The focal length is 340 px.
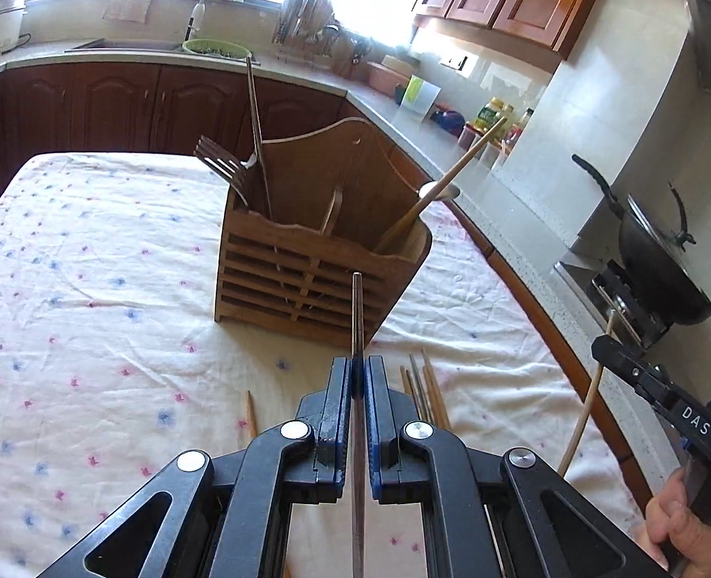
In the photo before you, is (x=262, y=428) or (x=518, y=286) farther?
(x=518, y=286)

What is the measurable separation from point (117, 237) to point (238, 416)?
0.767 feet

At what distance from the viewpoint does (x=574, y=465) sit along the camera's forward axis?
0.971 ft

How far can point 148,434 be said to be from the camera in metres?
0.18

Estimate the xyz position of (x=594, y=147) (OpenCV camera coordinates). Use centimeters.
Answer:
(60.9, -35.4, 63.7)

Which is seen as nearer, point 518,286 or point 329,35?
point 518,286

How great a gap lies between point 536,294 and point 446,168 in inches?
15.70

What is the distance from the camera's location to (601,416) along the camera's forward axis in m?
0.37

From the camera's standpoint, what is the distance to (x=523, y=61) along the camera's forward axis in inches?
39.63

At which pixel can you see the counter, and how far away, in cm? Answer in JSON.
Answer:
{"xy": [70, 278], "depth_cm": 23.1}

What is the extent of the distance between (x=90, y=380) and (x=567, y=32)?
1180mm

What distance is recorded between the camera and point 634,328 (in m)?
0.52

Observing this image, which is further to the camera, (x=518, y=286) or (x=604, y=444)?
(x=518, y=286)

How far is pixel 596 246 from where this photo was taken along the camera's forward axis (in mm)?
724

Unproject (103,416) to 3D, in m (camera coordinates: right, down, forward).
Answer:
(-0.177, 0.091, 0.174)

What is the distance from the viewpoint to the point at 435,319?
39.7 centimetres

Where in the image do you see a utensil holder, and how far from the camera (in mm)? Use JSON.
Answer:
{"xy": [315, 272], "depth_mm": 245}

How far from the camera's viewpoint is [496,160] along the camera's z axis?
37.47 inches

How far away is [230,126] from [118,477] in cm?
123.1
